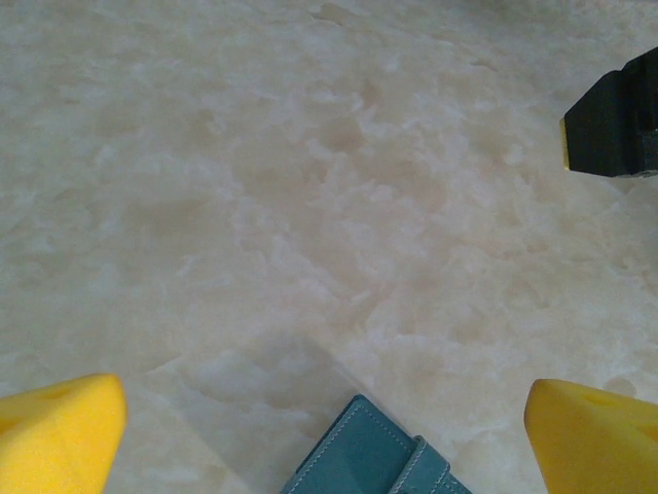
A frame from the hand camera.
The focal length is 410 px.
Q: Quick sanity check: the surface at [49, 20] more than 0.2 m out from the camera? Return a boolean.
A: True
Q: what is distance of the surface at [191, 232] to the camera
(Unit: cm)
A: About 27.6 cm.
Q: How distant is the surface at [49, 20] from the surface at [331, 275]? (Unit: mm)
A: About 313 mm.
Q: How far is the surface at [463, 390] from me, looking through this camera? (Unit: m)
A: About 0.263 m.
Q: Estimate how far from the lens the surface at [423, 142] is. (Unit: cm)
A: About 34.1 cm.
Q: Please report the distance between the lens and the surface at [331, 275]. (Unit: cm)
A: About 28.0 cm.
